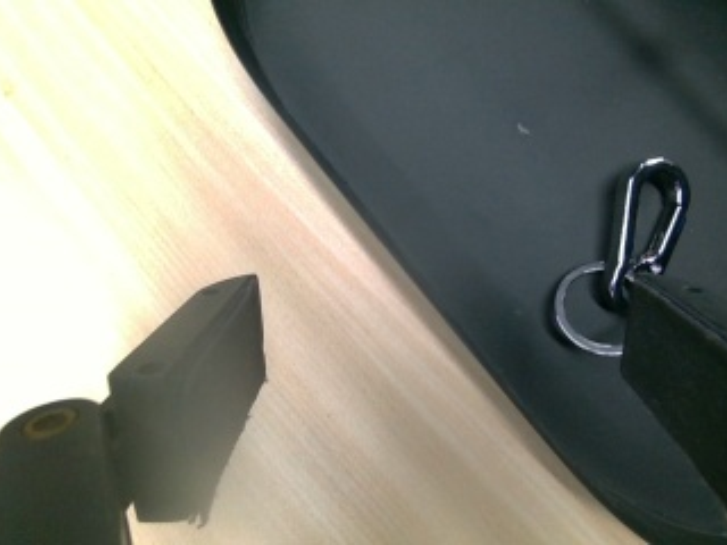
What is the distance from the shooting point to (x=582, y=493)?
15.5cm

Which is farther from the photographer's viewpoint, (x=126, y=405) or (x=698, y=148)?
(x=698, y=148)

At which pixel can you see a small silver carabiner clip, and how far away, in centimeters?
[648, 223], 15.3 centimeters

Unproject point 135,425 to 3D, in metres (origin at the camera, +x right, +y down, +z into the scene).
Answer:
(-0.030, 0.020, 0.067)

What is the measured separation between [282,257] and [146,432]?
0.10 m

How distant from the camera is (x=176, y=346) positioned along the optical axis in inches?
2.91

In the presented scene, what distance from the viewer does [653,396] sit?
8.4cm

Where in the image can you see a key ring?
(582,314)

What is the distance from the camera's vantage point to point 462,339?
16.0 cm

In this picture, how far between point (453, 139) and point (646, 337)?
3.81 inches

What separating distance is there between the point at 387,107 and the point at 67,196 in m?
0.12

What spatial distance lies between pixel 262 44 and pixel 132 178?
0.06 metres

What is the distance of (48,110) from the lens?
0.18m

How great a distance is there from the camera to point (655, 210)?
0.15 meters

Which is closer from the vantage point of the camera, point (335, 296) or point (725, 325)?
point (725, 325)

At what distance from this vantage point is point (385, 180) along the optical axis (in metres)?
0.17

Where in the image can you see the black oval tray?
(464,146)

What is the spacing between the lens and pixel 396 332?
6.43 inches

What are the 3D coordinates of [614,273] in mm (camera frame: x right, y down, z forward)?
(80, 0, 151)

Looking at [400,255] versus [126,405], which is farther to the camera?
[400,255]
